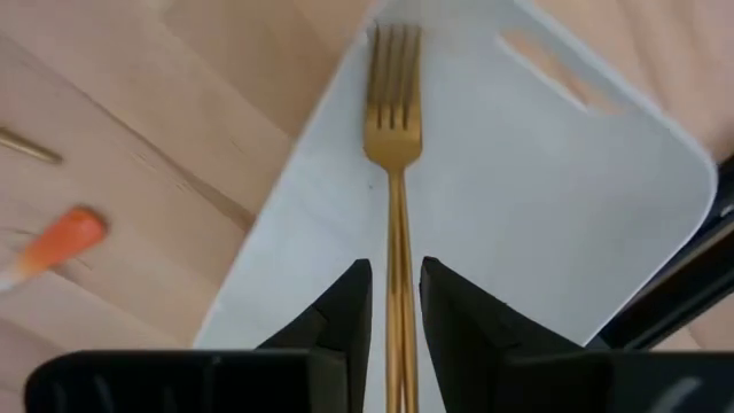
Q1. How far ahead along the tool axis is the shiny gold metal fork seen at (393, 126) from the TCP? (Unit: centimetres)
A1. ~7.4 centimetres

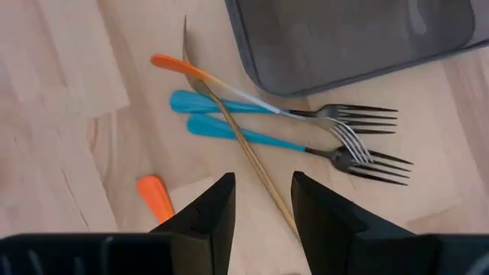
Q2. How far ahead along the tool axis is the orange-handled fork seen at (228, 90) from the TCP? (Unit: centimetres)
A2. ~10.9 centimetres

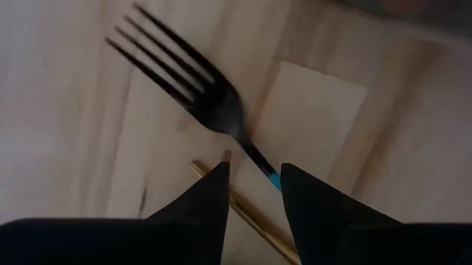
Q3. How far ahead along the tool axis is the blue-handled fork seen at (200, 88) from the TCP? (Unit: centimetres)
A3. ~2.4 centimetres

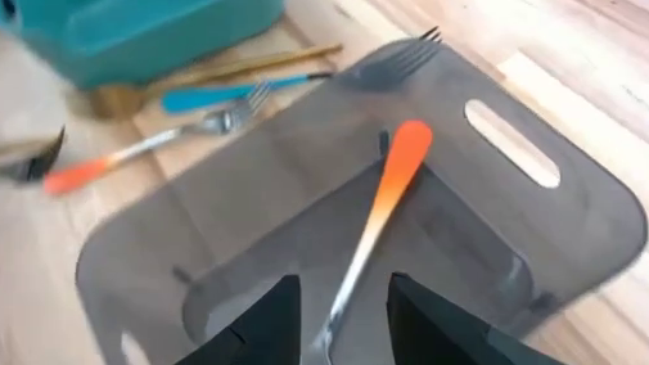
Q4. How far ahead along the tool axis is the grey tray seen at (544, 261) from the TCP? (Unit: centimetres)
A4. ~11.1 centimetres

